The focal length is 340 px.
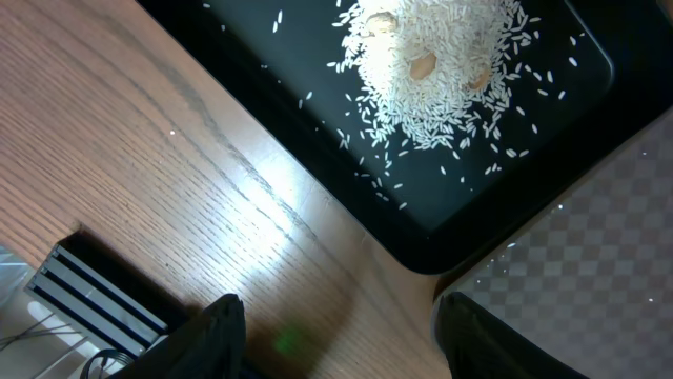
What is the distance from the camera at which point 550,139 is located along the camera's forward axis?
22.4cm

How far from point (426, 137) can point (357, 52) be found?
0.234ft

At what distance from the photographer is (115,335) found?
0.284 metres

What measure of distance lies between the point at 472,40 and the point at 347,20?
0.253 ft

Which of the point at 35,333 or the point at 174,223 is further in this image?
the point at 35,333

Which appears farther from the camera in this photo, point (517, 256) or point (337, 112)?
point (517, 256)

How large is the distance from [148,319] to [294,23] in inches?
10.00

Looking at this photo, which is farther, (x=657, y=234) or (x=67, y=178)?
(x=67, y=178)

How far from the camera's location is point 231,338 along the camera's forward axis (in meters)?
0.091

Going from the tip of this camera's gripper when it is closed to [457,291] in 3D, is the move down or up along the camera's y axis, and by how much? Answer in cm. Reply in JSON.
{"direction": "down", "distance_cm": 4.4}

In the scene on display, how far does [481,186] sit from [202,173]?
0.658ft

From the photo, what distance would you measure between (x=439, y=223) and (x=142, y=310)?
9.65 inches

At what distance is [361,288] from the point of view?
27.4 centimetres

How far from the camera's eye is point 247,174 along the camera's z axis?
249 millimetres

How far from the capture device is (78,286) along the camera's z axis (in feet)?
0.892

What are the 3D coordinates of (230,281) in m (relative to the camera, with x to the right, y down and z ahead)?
(-0.089, 0.075, 0.280)

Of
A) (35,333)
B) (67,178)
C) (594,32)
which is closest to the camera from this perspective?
(594,32)

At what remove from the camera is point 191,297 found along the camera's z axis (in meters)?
0.288

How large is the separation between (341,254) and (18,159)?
25.8 centimetres

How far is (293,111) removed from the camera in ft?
0.755

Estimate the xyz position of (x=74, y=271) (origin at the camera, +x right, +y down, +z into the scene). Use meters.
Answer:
(-0.210, 0.064, 0.268)

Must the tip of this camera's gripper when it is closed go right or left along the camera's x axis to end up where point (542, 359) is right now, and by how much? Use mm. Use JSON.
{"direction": "right", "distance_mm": 36}

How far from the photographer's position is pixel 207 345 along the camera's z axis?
0.245 feet

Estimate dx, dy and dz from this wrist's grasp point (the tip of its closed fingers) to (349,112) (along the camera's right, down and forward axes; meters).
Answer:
(0.008, -0.086, 0.133)

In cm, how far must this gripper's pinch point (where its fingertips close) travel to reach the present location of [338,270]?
17.7

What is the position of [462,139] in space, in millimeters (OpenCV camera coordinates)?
(82, -34, 228)

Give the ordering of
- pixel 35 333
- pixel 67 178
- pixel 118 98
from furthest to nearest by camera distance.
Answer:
pixel 35 333, pixel 67 178, pixel 118 98
